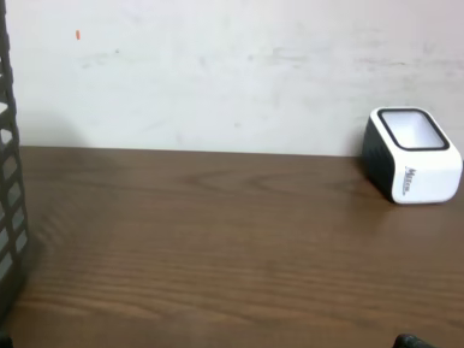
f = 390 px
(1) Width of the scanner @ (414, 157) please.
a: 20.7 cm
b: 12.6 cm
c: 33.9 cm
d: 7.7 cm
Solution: b: 12.6 cm
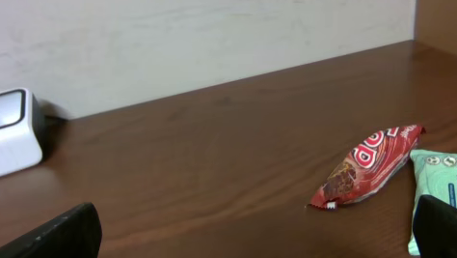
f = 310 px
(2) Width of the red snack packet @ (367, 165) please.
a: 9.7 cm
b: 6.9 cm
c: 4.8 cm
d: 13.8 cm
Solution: c: 4.8 cm
